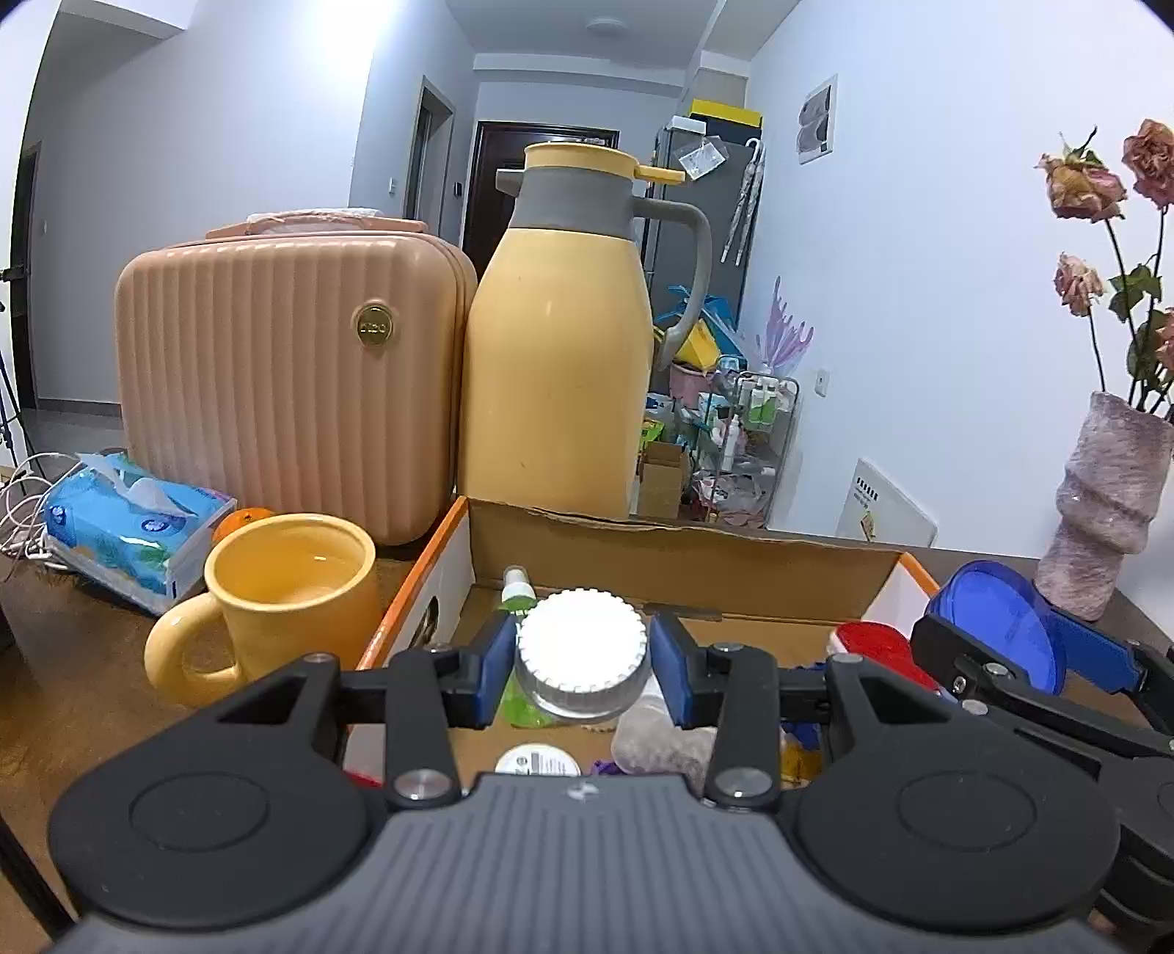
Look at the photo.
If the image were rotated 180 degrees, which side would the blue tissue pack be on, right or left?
Right
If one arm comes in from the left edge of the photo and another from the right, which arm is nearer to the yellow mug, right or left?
Left
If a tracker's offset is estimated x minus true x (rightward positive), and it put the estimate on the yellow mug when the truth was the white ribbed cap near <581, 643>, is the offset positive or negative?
Negative
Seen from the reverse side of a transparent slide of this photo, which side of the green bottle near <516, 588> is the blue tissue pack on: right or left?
Right
